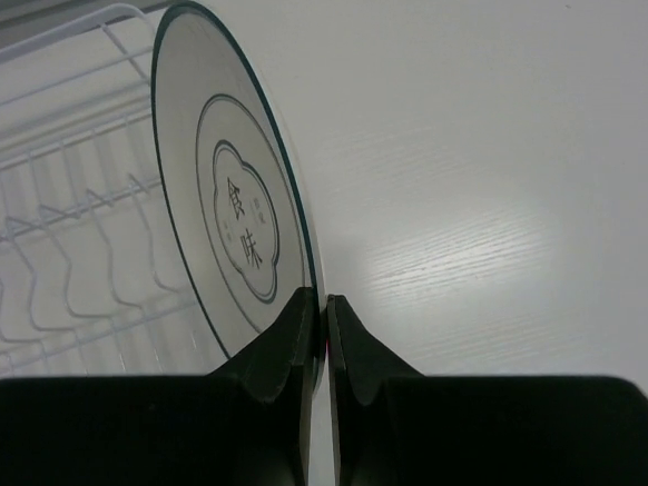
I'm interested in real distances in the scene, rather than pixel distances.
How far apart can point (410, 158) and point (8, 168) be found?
36.2 cm

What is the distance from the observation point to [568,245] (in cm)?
35.7

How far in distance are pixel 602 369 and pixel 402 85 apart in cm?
28.7

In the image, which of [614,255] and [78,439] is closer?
[78,439]

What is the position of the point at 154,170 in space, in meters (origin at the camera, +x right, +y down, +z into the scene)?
(-0.150, -0.064, 0.386)

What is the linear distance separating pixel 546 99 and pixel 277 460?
394mm

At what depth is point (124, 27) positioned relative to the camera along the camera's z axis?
1.325 feet

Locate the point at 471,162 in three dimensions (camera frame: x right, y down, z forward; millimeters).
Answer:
(125, -68, 369)

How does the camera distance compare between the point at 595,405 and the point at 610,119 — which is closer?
the point at 595,405

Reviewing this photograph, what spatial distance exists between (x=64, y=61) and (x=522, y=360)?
0.484 meters

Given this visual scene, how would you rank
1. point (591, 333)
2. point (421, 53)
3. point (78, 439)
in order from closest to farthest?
point (78, 439) → point (591, 333) → point (421, 53)

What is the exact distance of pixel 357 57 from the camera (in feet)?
1.263

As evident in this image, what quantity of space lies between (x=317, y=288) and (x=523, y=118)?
1.034ft

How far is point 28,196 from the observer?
0.392m

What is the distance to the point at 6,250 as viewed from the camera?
1.274ft

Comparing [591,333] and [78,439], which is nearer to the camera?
[78,439]

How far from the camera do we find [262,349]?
94 mm

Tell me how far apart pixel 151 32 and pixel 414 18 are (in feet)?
0.784

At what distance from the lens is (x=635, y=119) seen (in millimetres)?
365

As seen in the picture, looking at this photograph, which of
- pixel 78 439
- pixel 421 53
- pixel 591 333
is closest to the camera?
pixel 78 439

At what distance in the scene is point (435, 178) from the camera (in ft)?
1.213

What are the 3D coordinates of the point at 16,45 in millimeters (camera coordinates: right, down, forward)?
(-290, -187, 408)

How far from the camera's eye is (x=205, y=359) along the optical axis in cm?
36.6
